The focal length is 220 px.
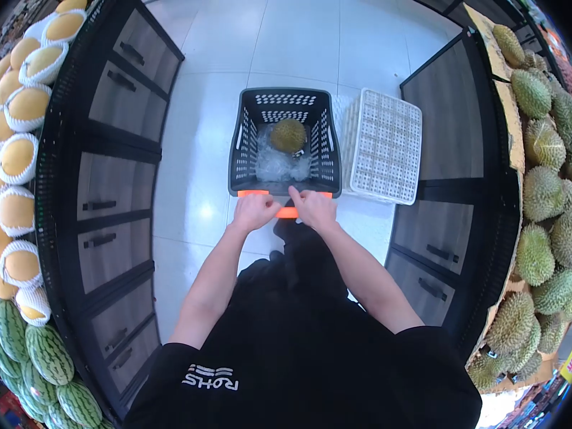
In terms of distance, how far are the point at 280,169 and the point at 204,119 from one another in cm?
61.0

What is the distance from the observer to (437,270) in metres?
0.828

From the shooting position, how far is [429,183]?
39.12 inches

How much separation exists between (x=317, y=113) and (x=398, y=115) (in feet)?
1.531

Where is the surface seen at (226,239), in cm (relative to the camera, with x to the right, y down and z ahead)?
(-11.8, 4.9, 42.5)

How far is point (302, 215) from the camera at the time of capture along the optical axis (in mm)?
484

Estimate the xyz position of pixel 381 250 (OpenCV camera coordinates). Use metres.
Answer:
(0.624, 0.229, 1.333)

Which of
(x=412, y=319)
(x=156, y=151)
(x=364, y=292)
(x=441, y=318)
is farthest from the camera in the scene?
(x=156, y=151)

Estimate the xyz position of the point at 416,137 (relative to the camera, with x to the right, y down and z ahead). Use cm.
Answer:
(72.7, -42.5, 100.8)

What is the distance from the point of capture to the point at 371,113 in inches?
39.01

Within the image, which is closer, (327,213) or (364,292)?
(364,292)

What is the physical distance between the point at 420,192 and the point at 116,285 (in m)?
1.747

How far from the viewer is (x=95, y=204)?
0.743 metres

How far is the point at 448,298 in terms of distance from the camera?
2.275ft

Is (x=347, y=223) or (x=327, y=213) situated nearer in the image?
(x=327, y=213)

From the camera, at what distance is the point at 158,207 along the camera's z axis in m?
1.278

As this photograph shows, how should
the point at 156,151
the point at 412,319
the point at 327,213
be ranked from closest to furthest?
the point at 412,319, the point at 327,213, the point at 156,151

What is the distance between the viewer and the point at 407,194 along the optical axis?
104.0 centimetres

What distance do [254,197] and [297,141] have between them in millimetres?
663

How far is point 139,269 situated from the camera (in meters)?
1.091

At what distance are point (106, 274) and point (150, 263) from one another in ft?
1.473

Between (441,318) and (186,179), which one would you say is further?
(186,179)

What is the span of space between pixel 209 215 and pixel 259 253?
1.294 ft
